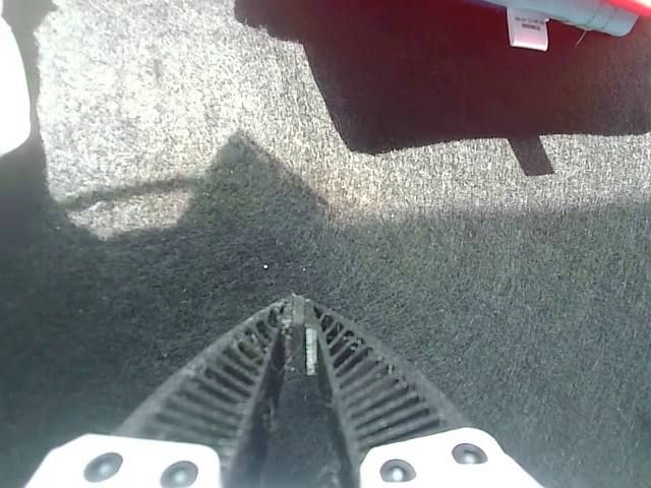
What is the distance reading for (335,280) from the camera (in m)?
0.158

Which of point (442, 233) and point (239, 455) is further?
point (442, 233)

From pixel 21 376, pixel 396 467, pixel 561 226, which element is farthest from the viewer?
pixel 561 226

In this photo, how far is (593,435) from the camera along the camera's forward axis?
0.568ft

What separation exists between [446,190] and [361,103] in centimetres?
4.6

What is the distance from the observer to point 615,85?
203 mm

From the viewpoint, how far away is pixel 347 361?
106 millimetres

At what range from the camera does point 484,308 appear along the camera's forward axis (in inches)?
6.70

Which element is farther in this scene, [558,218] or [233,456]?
[558,218]

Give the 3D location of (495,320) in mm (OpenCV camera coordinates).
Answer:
(64, 30, 170)

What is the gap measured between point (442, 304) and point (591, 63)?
129 millimetres

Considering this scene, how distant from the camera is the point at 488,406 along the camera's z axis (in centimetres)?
16.4

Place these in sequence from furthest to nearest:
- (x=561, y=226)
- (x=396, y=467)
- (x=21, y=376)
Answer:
(x=561, y=226), (x=21, y=376), (x=396, y=467)

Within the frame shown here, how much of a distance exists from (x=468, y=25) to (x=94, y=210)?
0.520 feet

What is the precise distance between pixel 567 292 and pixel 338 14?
0.137 m

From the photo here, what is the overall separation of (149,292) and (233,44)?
90 mm

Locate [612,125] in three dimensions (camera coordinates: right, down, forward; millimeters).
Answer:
(125, -48, 199)

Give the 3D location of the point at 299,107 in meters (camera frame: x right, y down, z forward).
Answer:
(-0.008, -0.047, 0.165)

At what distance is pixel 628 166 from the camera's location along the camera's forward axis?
19.7 centimetres

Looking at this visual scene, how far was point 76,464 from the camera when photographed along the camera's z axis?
73 millimetres

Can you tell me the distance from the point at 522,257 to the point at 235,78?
12.5 cm

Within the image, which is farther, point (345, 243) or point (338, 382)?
point (345, 243)

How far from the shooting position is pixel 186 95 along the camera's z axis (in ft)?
0.511
